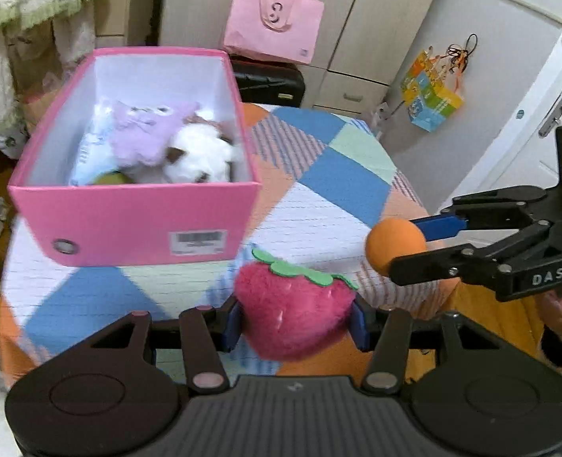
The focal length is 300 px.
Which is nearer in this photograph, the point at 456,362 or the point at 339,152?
the point at 456,362

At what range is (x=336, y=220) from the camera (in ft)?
1.216

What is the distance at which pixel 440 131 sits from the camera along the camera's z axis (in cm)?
93.9

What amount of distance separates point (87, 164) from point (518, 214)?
15.79 inches

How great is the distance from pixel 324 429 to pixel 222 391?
2.4cm

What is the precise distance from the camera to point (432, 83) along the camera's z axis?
2.729ft

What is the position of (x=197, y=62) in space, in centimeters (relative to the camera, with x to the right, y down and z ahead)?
(-12.3, -23.9, 37.0)

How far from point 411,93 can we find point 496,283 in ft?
3.467

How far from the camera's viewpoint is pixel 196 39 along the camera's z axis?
0.904 metres

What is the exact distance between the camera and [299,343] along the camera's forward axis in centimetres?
12.5

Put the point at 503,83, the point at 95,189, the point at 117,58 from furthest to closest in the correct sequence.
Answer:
the point at 503,83
the point at 117,58
the point at 95,189

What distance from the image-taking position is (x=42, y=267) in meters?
0.225

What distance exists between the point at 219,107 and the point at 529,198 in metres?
0.378

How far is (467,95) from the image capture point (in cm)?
79.3

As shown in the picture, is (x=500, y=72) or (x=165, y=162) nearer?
(x=165, y=162)

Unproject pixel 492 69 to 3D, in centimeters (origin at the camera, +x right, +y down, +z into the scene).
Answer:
(68.1, -51.8, 67.2)

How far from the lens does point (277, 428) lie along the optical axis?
0.145ft

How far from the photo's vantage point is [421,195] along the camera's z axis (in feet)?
3.508

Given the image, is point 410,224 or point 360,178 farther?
point 360,178

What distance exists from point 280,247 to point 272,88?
0.769 m

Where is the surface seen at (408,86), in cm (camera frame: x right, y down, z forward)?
(48.7, -54.6, 97.0)

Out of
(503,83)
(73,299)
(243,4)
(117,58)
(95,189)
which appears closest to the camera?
(95,189)

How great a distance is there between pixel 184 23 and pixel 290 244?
97.7cm
